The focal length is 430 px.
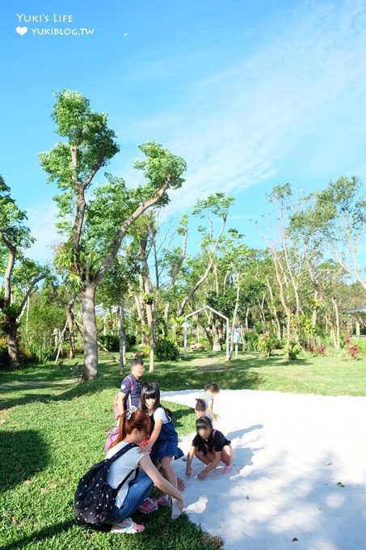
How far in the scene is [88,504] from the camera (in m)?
3.33

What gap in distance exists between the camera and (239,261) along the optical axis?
26.2 meters

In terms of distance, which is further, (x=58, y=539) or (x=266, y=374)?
(x=266, y=374)

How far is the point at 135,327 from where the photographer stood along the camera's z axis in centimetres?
2862

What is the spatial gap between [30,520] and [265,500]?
2171 millimetres

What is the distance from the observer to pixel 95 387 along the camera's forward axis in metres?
11.0

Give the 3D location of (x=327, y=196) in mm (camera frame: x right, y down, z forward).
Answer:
(7551, -4071, 22625)

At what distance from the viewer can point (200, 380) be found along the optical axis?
42.9 ft

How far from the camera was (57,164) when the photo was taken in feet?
41.7

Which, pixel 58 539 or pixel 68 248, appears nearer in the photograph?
pixel 58 539

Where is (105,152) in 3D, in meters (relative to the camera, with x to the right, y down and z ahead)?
(-2.31, -3.65, 12.91)

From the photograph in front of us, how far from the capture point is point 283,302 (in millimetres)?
21125

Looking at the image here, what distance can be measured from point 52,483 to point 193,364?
14407mm

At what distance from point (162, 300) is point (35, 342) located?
748cm

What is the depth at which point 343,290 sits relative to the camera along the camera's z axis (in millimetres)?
40219

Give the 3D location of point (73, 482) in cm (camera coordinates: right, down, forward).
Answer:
(-117, 221, 462)

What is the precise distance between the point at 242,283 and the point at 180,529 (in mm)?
26092

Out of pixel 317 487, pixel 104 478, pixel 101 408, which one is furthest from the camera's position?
pixel 101 408

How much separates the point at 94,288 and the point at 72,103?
17.1 ft

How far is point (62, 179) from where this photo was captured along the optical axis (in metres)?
12.7

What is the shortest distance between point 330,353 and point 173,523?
19.5m

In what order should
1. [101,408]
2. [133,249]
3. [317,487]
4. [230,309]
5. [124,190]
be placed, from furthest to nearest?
[230,309] > [133,249] > [124,190] > [101,408] > [317,487]

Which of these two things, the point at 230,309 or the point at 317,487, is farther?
the point at 230,309
